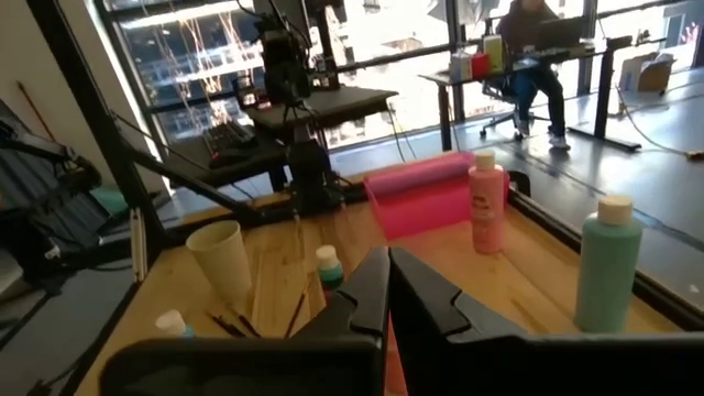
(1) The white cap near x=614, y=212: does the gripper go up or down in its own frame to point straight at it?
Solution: Down.
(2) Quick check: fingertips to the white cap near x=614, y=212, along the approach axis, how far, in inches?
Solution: 8.6 in.
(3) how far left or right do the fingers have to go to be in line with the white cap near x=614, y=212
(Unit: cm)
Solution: Right 23.3 cm.
